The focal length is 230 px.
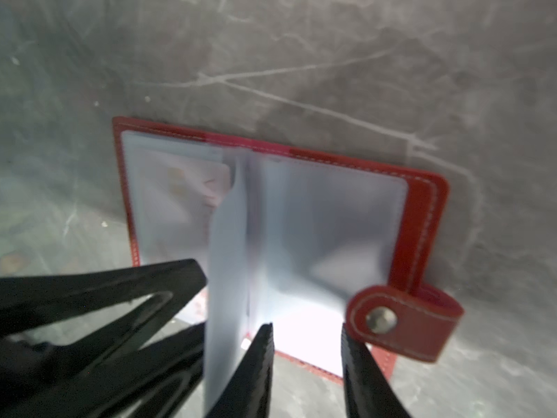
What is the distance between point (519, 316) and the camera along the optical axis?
76 millimetres

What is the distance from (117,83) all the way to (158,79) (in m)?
0.03

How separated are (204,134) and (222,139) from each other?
0.01 m

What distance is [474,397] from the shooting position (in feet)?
0.31

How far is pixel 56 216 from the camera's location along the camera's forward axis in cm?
19.8

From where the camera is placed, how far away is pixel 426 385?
0.334ft

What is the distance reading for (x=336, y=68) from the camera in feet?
0.26

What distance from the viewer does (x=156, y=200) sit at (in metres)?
0.13

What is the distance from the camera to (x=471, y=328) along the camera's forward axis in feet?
0.28

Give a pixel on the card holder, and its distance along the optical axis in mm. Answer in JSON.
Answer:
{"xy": [426, 217], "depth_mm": 79}

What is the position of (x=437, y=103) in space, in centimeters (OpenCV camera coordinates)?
(5.1, -3.2, 6.8)

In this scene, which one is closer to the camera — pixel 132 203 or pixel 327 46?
pixel 327 46

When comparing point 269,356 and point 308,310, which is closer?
point 269,356

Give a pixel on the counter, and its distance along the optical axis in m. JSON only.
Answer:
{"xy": [317, 54], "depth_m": 0.080}

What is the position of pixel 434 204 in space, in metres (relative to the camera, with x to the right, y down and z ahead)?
(0.055, -0.002, 0.077)

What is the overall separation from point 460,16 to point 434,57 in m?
0.01

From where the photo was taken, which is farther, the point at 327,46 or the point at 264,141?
the point at 264,141

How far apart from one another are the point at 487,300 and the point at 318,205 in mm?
71

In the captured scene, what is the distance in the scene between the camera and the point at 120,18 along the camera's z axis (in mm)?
115
